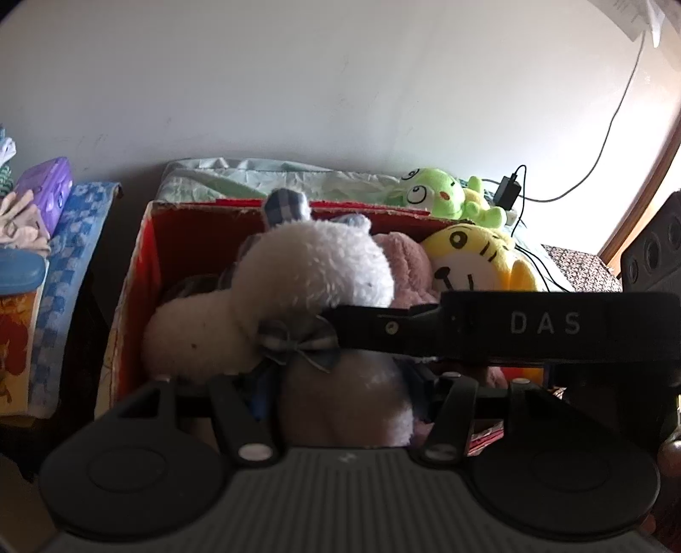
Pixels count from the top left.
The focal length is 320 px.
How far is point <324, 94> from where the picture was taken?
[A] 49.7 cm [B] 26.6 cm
A
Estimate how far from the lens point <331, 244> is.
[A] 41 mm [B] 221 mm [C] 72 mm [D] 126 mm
D
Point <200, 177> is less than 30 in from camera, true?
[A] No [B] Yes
B
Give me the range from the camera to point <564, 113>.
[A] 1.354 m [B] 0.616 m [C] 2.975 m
B
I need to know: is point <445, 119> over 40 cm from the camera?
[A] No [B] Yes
B
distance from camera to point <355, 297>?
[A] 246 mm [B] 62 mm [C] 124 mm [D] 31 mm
C
